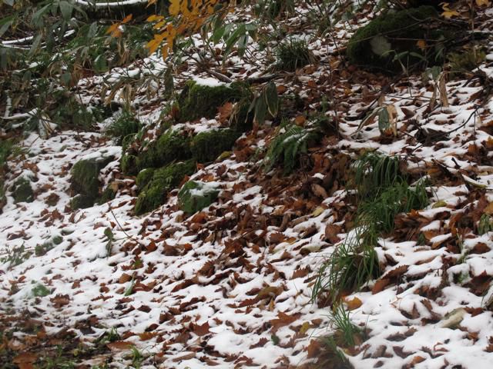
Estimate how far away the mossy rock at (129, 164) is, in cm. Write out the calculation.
Edges: (128, 154), (128, 175)
Actual size ≈ 27.8 cm
Size in the image = 175 - 154 = 21 px
Focal length ≈ 510 px
Distance from the camera = focal length × actual size / size in the image = 510 × 27.8 / 21 = 675.1 cm
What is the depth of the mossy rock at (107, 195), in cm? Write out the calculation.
Edges: (99, 203), (115, 188)
Actual size ≈ 27.9 cm
Size in the image = √((115 - 99)² + (203 - 188)²) = 22 px
Distance from the camera = focal length × actual size / size in the image = 510 × 27.9 / 22 = 646.8 cm
